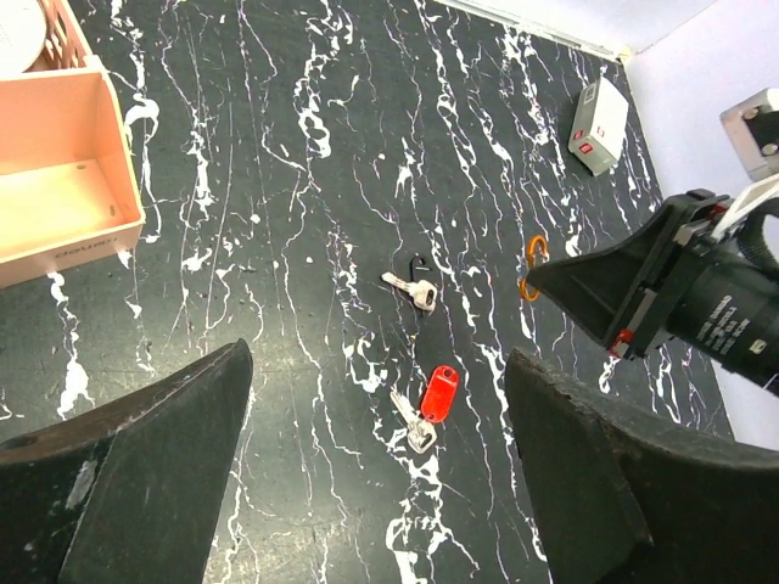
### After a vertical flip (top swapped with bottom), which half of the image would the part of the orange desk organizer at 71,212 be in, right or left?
left

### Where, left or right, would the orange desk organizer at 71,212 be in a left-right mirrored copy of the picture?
right

